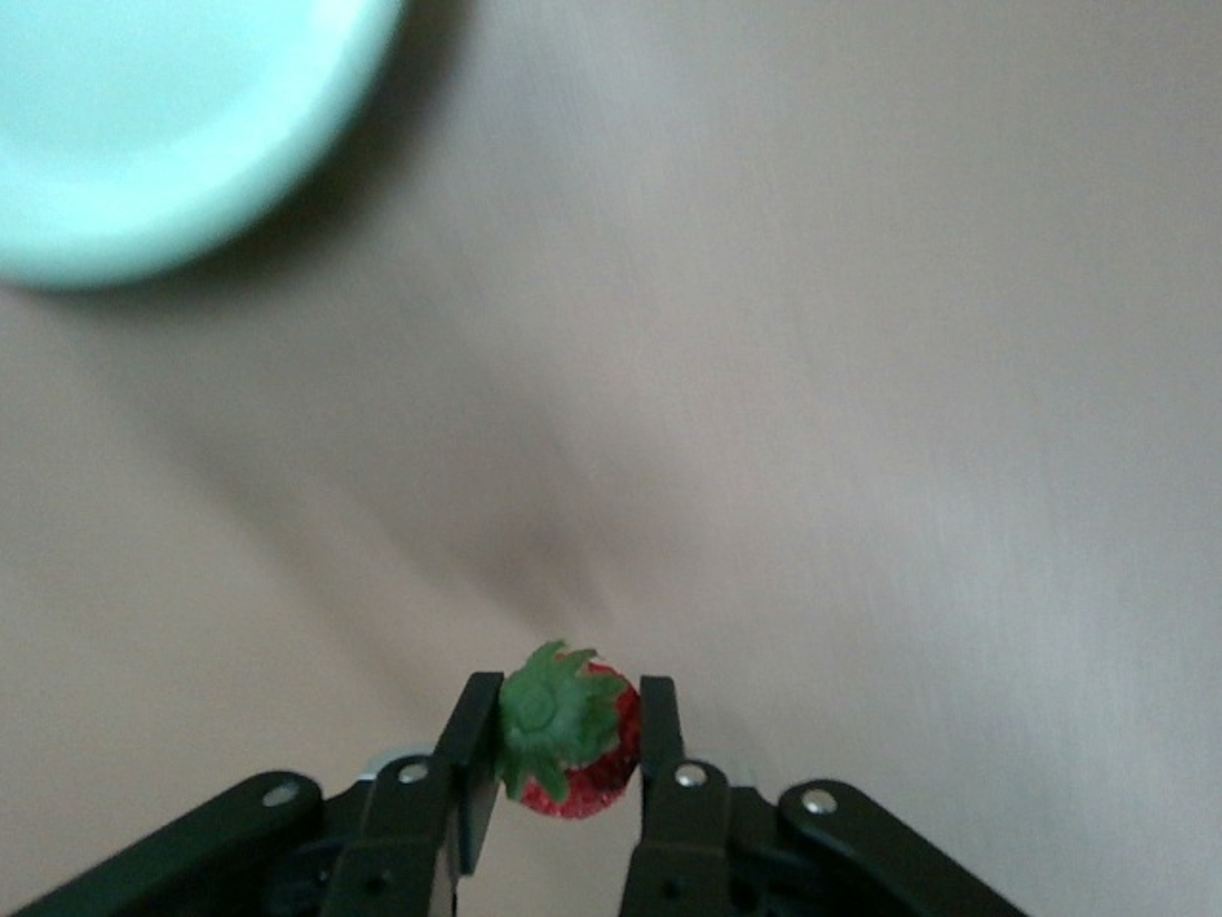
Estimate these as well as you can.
**The small red strawberry near (573,736): which way does the plate near (153,136) have to move to get there, right or left?
A. left
B. right**
B

**To reach the small red strawberry near (573,736), which vertical direction in the picture must the plate near (153,136) travel?
A. down
B. up**
A

**Can you tell me if the small red strawberry near (573,736) is too wide for a gripper that opens to 0.6 inches?
A. Yes
B. No**
A

